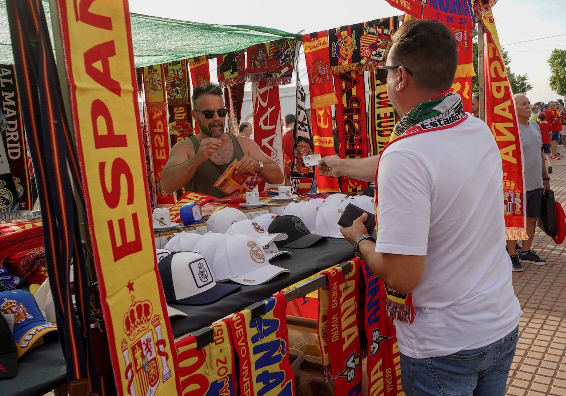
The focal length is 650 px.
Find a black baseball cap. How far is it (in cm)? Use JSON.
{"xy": [293, 232], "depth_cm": 291.5}
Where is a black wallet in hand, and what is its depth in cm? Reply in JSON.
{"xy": [355, 215], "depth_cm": 236.8}
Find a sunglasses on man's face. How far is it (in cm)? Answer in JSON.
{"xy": [385, 70], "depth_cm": 212.8}
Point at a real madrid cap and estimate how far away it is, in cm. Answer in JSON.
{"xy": [190, 280], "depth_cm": 219.3}
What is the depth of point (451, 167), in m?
1.926
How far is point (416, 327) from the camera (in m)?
2.048
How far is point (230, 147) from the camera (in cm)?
421.0
